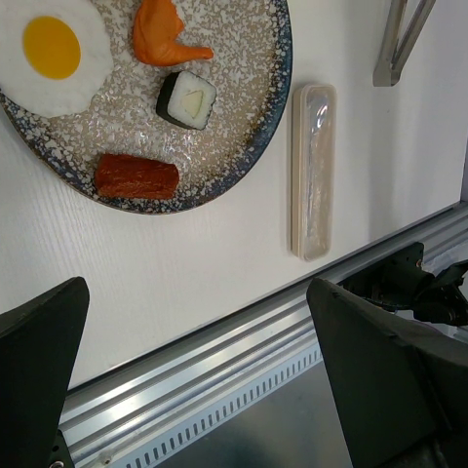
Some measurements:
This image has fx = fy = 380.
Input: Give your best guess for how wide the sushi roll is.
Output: To grasp the sushi roll, the gripper must open about 4.5 cm.
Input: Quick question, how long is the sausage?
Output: In real life, the sausage is about 7.1 cm long.
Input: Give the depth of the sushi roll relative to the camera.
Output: The z-distance from the camera to the sushi roll is 31.6 cm.
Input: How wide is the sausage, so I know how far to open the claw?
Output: The true width of the sausage is 3.5 cm.
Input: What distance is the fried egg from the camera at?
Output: The fried egg sits 25.8 cm from the camera.
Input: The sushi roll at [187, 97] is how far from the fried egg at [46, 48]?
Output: The fried egg at [46, 48] and the sushi roll at [187, 97] sit about 11.1 cm from each other.
